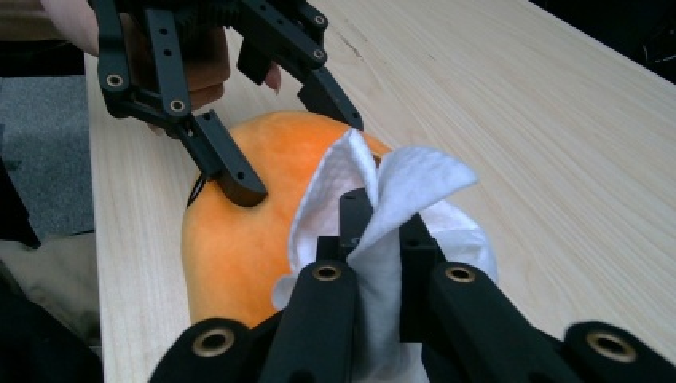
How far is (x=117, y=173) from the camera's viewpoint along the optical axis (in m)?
0.248

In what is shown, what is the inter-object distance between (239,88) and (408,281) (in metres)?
0.296

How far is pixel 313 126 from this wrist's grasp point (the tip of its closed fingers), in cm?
5.3

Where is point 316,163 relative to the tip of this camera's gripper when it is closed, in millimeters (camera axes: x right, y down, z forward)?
(-16, -16, 10)

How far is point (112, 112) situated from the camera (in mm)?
134

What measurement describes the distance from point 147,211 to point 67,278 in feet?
0.354

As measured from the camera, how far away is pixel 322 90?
0.564 ft

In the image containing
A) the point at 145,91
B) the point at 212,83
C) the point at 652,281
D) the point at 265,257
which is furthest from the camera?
the point at 652,281

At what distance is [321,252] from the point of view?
0.272ft

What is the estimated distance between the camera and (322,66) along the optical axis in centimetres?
17.4

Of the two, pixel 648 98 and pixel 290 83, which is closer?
pixel 290 83

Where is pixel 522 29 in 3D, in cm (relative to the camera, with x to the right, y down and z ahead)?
(24.8, -21.7, 46.3)

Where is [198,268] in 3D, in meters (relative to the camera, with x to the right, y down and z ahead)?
(-0.046, 0.026, 0.114)

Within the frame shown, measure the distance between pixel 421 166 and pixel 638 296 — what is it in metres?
0.229

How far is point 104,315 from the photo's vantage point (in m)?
0.186

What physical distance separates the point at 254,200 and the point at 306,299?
0.065m

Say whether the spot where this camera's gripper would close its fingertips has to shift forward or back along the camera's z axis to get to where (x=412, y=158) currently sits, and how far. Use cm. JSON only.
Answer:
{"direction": "back", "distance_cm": 2.0}

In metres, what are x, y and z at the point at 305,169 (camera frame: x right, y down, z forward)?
(-0.012, -0.008, 0.124)

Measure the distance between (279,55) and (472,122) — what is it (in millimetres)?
213

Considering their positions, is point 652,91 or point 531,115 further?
point 652,91

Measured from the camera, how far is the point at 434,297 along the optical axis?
0.217 ft

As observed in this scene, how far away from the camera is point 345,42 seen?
39.6 centimetres

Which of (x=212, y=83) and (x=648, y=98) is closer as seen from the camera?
(x=212, y=83)

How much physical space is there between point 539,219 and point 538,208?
11 millimetres

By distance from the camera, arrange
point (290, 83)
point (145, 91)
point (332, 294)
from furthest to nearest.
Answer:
point (290, 83) → point (145, 91) → point (332, 294)

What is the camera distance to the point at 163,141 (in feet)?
0.894

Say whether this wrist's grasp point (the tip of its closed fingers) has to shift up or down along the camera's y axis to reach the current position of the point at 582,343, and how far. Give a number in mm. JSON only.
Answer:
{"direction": "down", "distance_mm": 17}
